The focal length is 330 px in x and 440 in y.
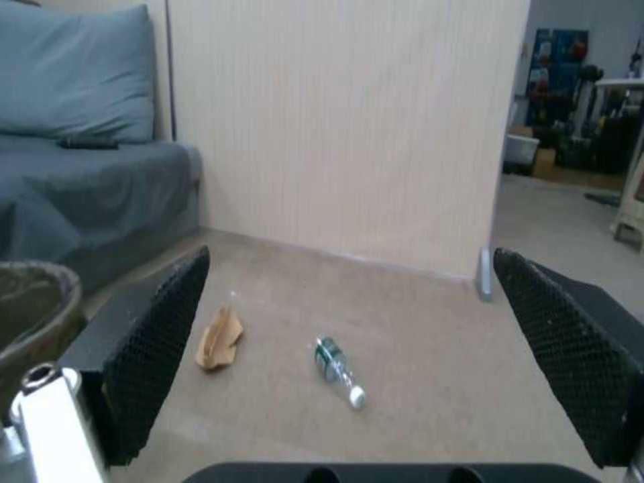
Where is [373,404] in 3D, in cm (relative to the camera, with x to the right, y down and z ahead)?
(10.1, 25.4, 67.8)

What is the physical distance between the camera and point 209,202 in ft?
4.815

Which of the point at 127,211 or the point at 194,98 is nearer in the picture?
the point at 127,211

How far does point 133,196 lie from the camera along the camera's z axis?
1.047 m

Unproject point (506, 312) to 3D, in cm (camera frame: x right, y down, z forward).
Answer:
(58.4, 17.4, 105.3)

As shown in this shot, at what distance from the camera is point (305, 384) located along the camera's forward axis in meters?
0.708

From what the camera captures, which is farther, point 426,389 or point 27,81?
point 27,81

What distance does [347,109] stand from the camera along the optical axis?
1.216m

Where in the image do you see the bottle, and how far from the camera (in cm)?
[338,370], 71.4 cm

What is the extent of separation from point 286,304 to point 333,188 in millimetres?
458

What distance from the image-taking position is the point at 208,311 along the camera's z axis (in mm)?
919

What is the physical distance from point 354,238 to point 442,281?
356 mm

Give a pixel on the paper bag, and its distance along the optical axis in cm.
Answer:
(221, 339), 80.7 cm

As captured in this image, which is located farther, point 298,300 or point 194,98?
point 194,98

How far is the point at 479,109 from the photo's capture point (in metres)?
1.097

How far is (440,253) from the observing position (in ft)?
4.115

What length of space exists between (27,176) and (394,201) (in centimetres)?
108.2

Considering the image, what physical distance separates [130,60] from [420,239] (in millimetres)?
1250

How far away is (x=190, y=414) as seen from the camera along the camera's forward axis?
0.615m
